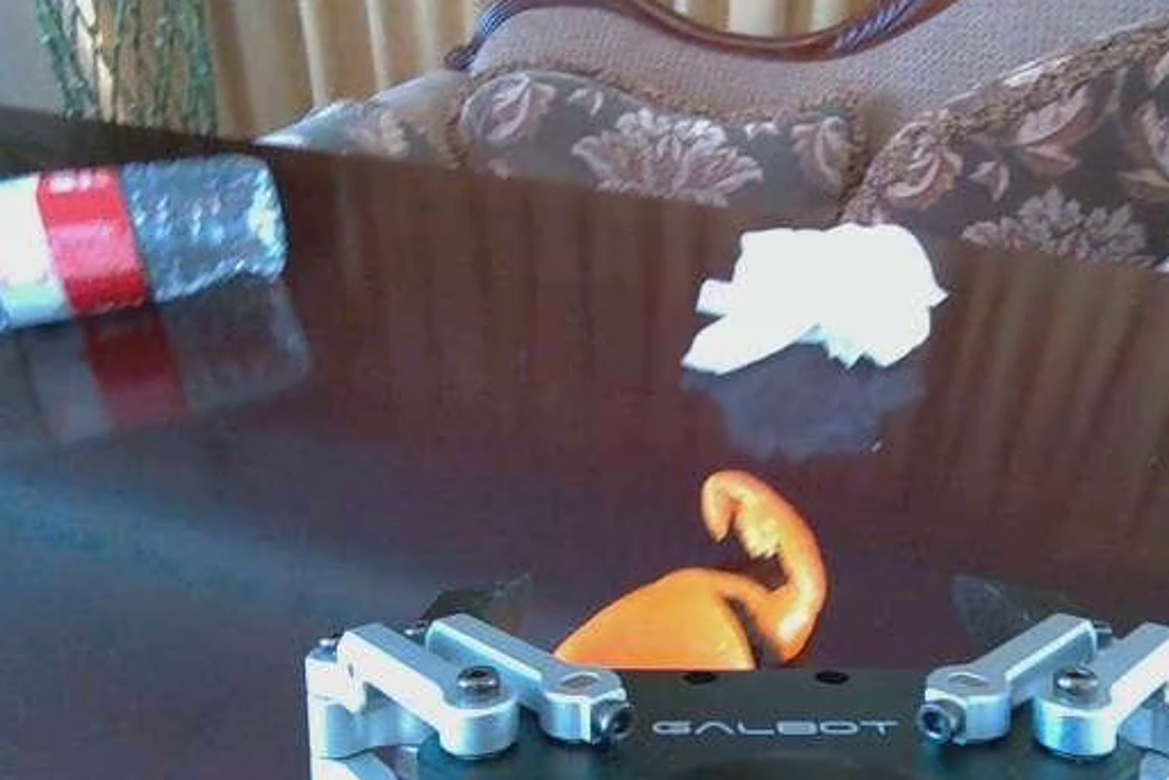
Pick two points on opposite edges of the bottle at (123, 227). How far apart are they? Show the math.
Physical span ≈ 6.2 cm
Edges: (113, 167), (137, 304)
Apparent span = √((137 − 113)² + (304 − 167)²) = 139 px
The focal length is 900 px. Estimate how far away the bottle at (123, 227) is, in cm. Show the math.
Distance = focal length × physical span / apparent span = 900 × 6.2 / 139 = 40.1 cm
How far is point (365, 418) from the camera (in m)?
0.346
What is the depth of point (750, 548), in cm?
29.4
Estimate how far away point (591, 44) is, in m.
1.641
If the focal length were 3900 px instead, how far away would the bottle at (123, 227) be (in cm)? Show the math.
Distance = focal length × physical span / apparent span = 3900 × 6.2 / 139 = 174.0 cm
